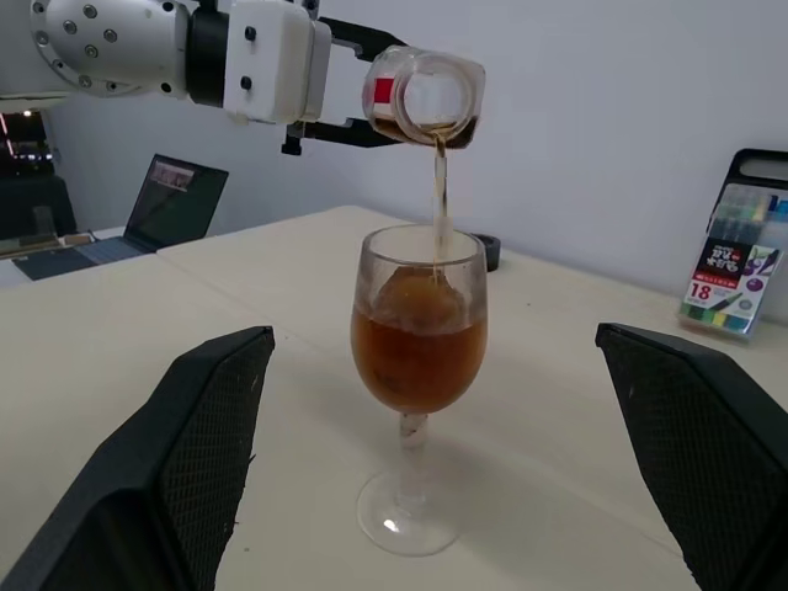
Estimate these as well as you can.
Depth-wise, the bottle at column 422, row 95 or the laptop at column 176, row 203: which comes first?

bottle

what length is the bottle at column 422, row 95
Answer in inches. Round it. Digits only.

2

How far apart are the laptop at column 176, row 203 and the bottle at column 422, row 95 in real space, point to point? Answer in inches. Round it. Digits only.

34

